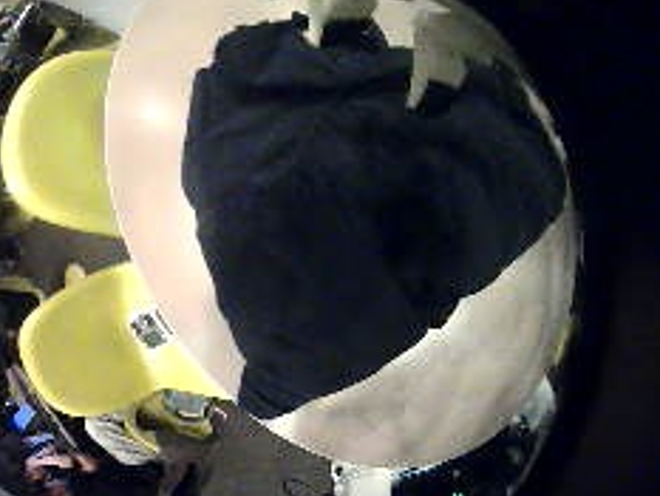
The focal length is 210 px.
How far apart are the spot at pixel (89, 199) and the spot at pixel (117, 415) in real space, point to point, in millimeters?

1241mm.

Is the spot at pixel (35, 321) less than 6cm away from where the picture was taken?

No.

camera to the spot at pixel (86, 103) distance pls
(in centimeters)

17.7cm.

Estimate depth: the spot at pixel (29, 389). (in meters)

0.136m.

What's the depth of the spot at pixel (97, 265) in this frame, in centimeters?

83.9cm.

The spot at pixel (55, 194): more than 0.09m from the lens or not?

Yes.

